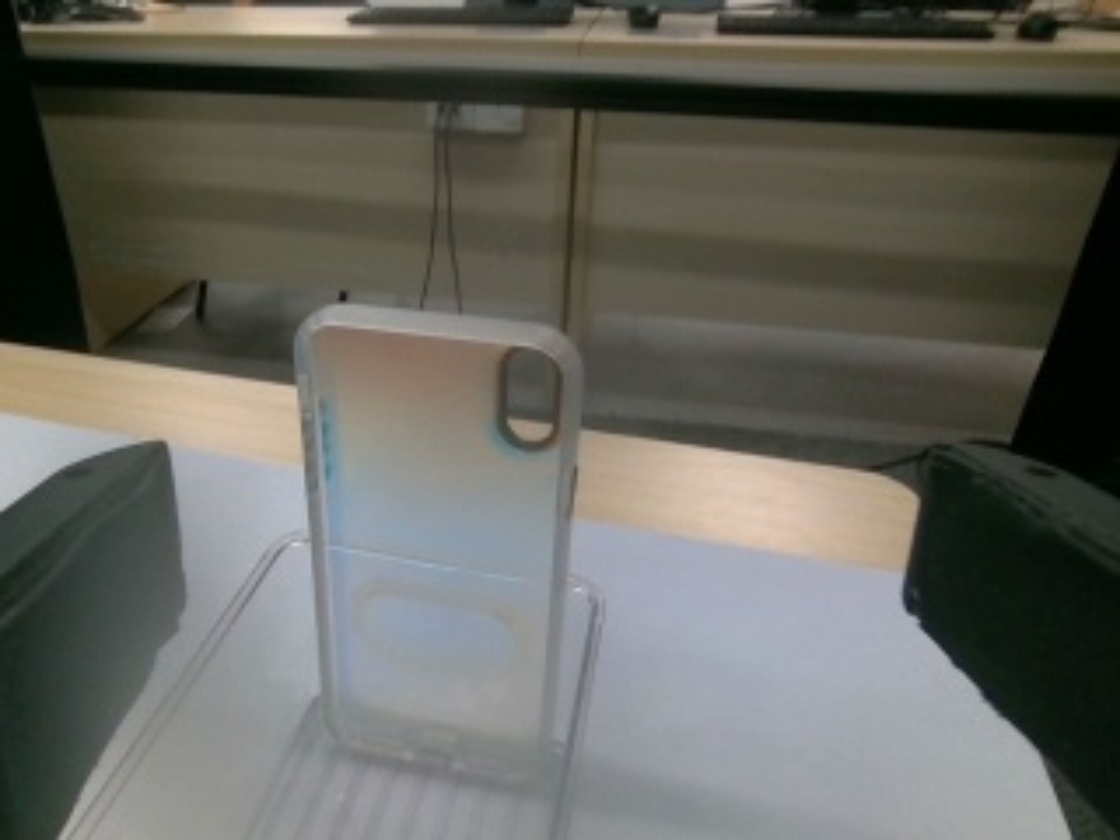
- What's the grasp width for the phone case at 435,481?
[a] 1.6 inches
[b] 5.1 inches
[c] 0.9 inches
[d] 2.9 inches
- d
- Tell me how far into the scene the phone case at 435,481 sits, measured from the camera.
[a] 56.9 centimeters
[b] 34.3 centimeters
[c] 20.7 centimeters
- c
